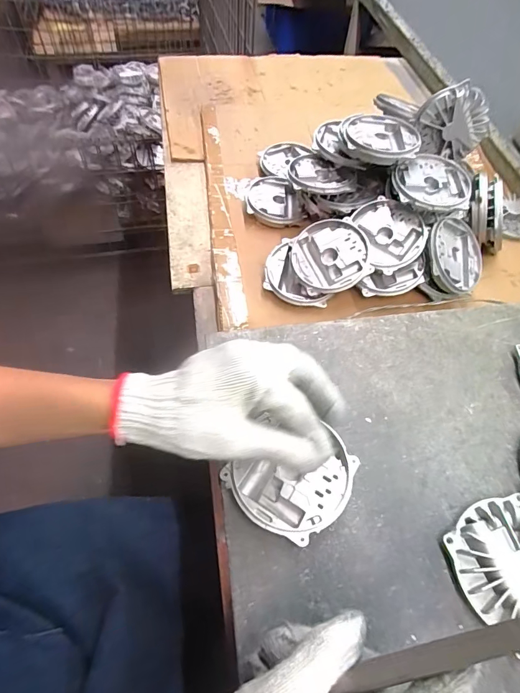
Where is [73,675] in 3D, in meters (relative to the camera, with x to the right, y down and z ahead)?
(-0.174, 0.307, 0.366)

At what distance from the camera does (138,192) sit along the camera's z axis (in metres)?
1.385

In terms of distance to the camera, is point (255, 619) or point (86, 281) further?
point (86, 281)

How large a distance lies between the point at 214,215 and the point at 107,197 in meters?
0.897

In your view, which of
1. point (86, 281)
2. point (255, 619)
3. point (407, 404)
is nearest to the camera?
point (255, 619)

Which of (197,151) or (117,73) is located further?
(117,73)

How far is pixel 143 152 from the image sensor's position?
1285 mm

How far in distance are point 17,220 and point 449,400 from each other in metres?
1.494

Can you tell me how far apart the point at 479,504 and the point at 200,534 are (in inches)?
15.43

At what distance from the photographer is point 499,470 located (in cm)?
38.7

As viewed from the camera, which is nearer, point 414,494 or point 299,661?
point 299,661

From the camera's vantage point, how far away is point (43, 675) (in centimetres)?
35.3

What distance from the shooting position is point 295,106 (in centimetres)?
87.9

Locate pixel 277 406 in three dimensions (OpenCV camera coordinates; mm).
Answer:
(12, 44, 286)

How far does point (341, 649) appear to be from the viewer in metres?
0.241

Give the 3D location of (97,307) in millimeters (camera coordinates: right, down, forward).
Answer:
(-636, -152, 1536)

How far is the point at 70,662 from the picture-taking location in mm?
370

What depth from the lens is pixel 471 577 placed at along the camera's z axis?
32.4 cm

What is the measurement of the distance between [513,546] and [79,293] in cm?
154.1

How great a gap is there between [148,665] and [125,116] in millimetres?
1478

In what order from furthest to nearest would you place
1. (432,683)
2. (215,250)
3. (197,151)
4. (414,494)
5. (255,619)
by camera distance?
1. (197,151)
2. (215,250)
3. (414,494)
4. (255,619)
5. (432,683)

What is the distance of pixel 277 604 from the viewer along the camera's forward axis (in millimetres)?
316

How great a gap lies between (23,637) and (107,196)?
132.1 centimetres
